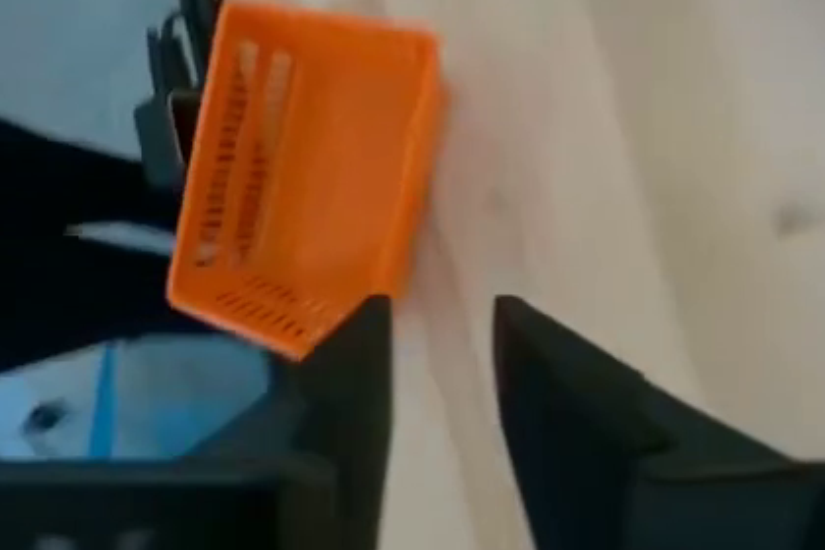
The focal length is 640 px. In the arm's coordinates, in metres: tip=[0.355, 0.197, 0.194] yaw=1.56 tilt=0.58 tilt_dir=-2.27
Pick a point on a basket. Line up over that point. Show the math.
Basket: pixel (321, 103)
Spot straight below the gripper: (600, 251)
Offset right in the picture ≈ -0.131 m
Offset up in the picture ≈ 0.069 m
Picture right, in the arm's axes = (cos(yaw), sin(yaw)) = (cos(1.56), sin(1.56)) = (0.011, 1.000)
Picture up, in the arm's axes = (-sin(yaw), cos(yaw)) = (-1.000, 0.011)
Move = offset right × picture right + offset up × picture up = -0.131 × (0.011, 1.000) + 0.069 × (-1.000, 0.011) = (-0.070, -0.130) m
New position = tip + move = (0.355, 0.197) + (-0.070, -0.130) = (0.285, 0.067) m
Distance to move = √((-0.070)² + (-0.130)²) = 0.148 m
Already lined up (within 0.02 m)? 0.148 ≥ 0.02, so no
